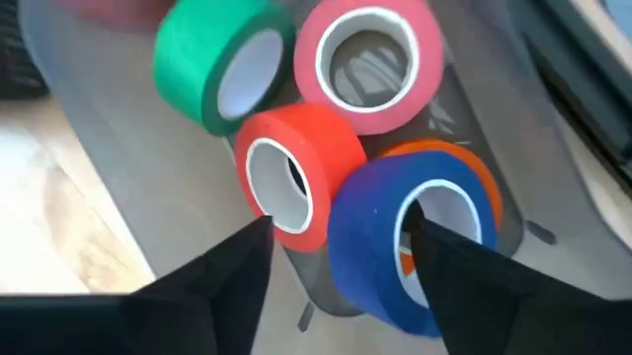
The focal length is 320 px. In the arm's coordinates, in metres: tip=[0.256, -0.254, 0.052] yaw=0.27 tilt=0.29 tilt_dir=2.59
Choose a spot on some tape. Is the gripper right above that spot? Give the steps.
Tape: pixel (366, 242)
Where the gripper would land: (346, 230)
Gap right in the picture ~ 0.008 m
Gap up in the picture ~ 0.000 m
Picture right, in the arm's axes = (cos(yaw), sin(yaw)) = (cos(0.27), sin(0.27)) = (0.964, 0.267)
Picture up, in the arm's axes = (-sin(yaw), cos(yaw)) = (-0.267, 0.964)
Move = gap right * picture right + gap up * picture up = 0.008 * (0.964, 0.267) + 0.000 * (-0.267, 0.964) = (0.008, 0.002) m
New position = tip + move = (0.256, -0.254) + (0.008, 0.002) = (0.264, -0.252) m
Distance to move = sqrt(0.008**2 + 0.002**2) = 0.008 m
Lined up (within 0.02 m)? 0.008 < 0.02, so yes
